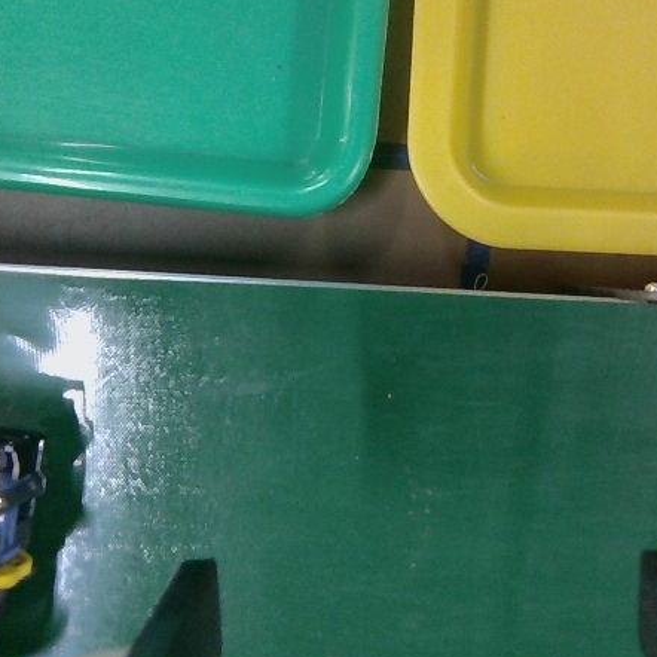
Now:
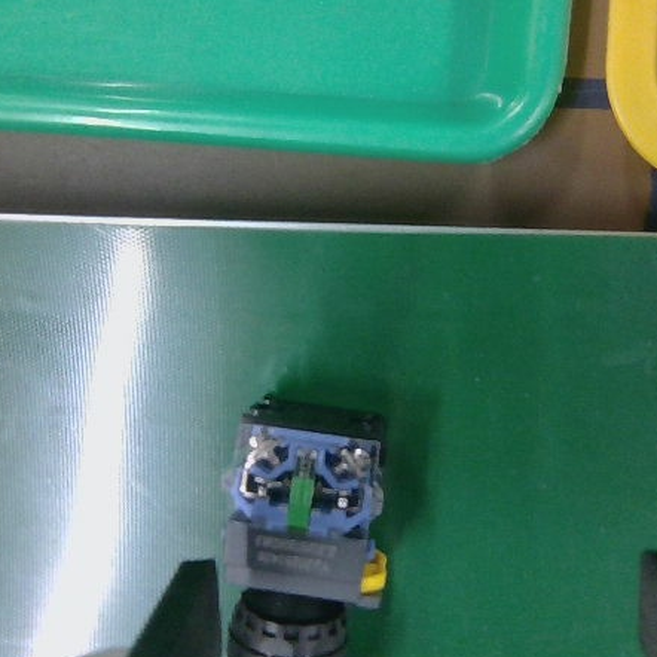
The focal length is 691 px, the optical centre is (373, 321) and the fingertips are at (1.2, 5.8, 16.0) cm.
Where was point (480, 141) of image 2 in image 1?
[303, 198]
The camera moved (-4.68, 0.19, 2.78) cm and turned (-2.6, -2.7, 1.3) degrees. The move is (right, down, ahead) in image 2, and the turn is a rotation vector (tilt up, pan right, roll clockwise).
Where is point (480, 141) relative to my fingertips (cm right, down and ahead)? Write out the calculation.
Match in image 1: (303, 198)
Lens distortion: small
Corrected for the turn = (303, 198) rotated by (2.6, 2.7, -1.3) degrees = (332, 167)
Shift in x = 332 − 480 = -148 px
Pixels from centre = 332 − 373 = -41 px
Depth = (focal length × move right − pixels from centre × move ahead) ÷ shift = (691 × (-4.68) − (-41) × 2.78) ÷ (-148) = (-3233.88 − (-113.98)) ÷ (-148) = -3119.9 ÷ (-148) = 21.1 cm
Right of the camera = (x − centre x) × depth ÷ focal length = (480 − 373) × 21.1 ÷ 691 = 3.3 cm
Down from the camera = (y − centre y) × depth ÷ focal length = (141 − 321) × 21.1 ÷ 691 = -5.5 cm
Offset = (right, down, depth) − fingertips = (3.3, -5.5, 21.1) − (1.2, 5.8, 16.0) = (2.1, -11.3, 5.1) cm
Between the fingers? no
